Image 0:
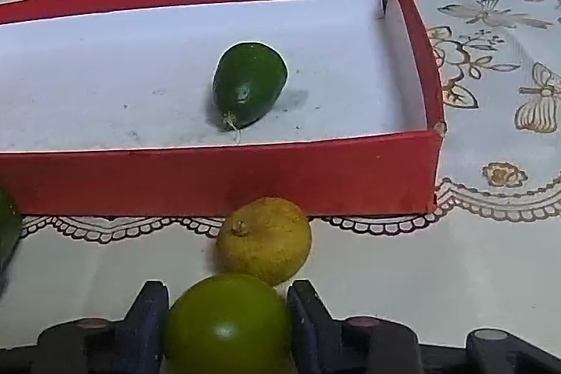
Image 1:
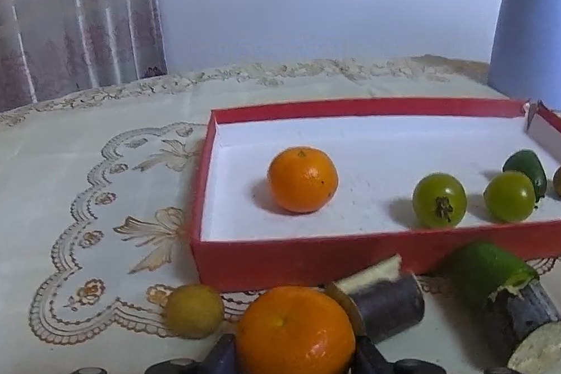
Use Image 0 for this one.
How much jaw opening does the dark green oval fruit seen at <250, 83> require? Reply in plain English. Around 3.0 cm, I'd say.
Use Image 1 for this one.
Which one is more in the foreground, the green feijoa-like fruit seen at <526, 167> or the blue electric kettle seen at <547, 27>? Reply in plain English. The green feijoa-like fruit, I think.
